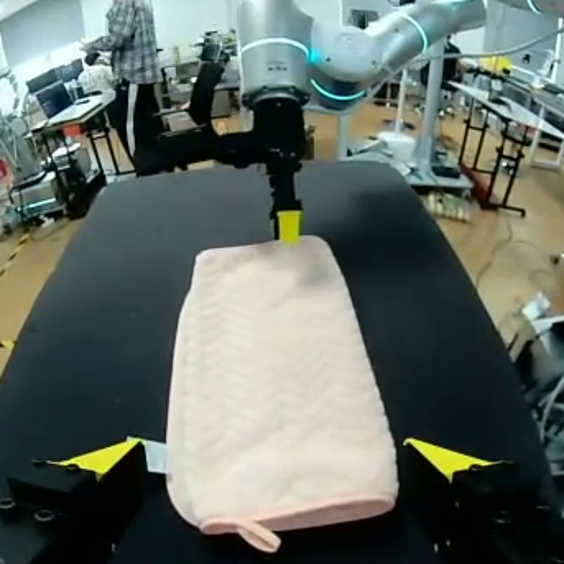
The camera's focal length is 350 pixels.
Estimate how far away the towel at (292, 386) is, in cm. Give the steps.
Actual span ≈ 20.3 cm
Endpoints: (167, 420), (371, 365)
Span in the image = √((371 − 167)² + (420 − 365)²) = 211 px
Distance = focal length × actual span ÷ span in the image = 350 × 20.3 ÷ 211 = 33.7 cm
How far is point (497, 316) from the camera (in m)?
1.285
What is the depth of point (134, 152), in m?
1.830
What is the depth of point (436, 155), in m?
2.064
